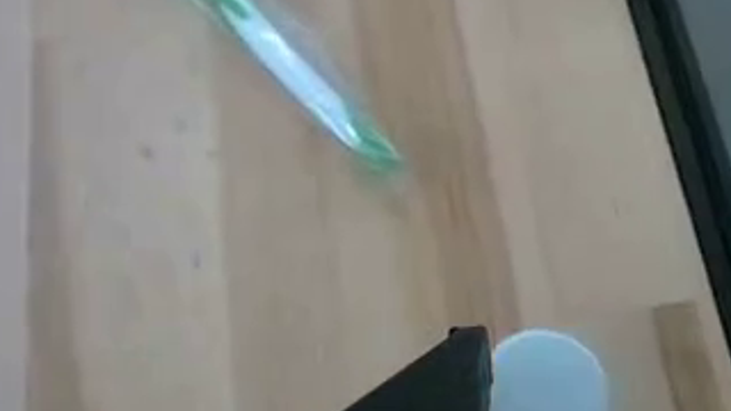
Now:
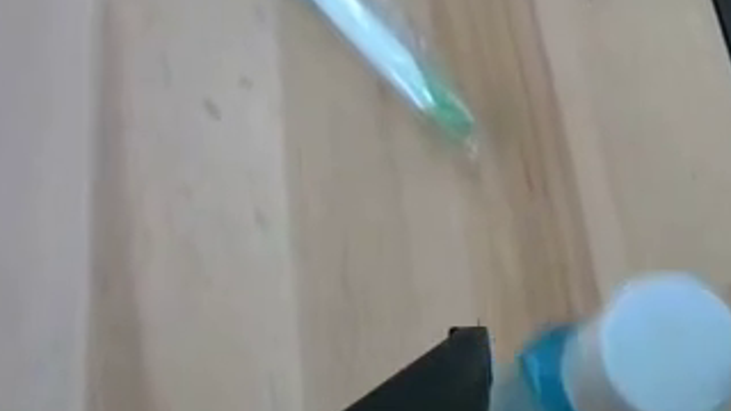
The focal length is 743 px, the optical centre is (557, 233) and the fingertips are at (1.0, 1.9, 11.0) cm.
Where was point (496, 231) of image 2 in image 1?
[422, 261]
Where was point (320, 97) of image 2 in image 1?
[254, 138]
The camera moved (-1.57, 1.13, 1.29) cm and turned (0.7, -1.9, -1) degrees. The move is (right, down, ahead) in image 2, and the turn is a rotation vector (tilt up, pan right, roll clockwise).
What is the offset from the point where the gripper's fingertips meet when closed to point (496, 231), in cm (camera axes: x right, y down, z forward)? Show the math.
Same point in image 1: (422, 261)
Lens distortion: small
Corrected for the turn = (422, 261) rotated by (-0.7, 1.9, 1) degrees = (447, 268)
Disparity in x = 447 - 496 = -49 px
Pixels from centre = 447 - 557 = -110 px
Depth = (focal length * move right - pixels from centre * move ahead) / disparity = (743 * (-1.57) - (-110) * 1.29) / (-49) = (-1166.51 - (-141.9)) / (-49) = -1024.61 / (-49) = 20.9 cm
Right of the camera = (x - centre x) * depth / focal length = (496 - 557) * 20.9 / 743 = -1.7 cm
Down from the camera = (y - centre y) * depth / focal length = (231 - 233) * 20.9 / 743 = -0.1 cm
From the fingertips = (right, down, depth) - fingertips = (-1.7, -0.1, 20.9) - (1.0, 1.9, 11.0) = (-2.7, -2.0, 9.9) cm
Is that point where the fingertips would close? no
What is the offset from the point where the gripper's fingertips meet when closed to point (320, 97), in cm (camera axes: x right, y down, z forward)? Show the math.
Same point in image 1: (254, 138)
Lens distortion: small
Corrected for the turn = (254, 138) rotated by (-0.7, 1.9, 1) degrees = (284, 143)
Disparity in y = 143 - 97 = 46 px
Pixels from centre = 143 - 233 = -90 px
Depth = (focal length * move down - pixels from centre * move ahead) / disparity = (743 * 1.13 - (-90) * 1.29) / 46 = (839.59 - (-116.1)) / 46 = 955.69 / 46 = 20.8 cm
Right of the camera = (x - centre x) * depth / focal length = (320 - 557) * 20.8 / 743 = -6.6 cm
Down from the camera = (y - centre y) * depth / focal length = (97 - 233) * 20.8 / 743 = -3.8 cm
From the fingertips = (right, down, depth) - fingertips = (-6.6, -3.8, 20.8) - (1.0, 1.9, 11.0) = (-7.6, -5.7, 9.8) cm
Is that point where the fingertips would close? no
